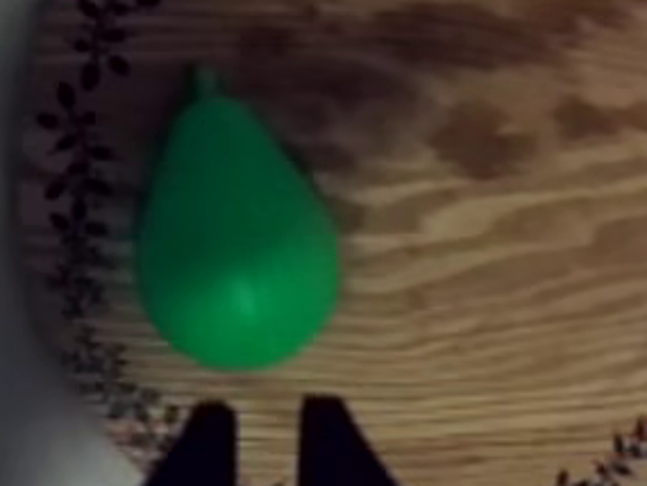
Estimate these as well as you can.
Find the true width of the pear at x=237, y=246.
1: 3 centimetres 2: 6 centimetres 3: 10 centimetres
2
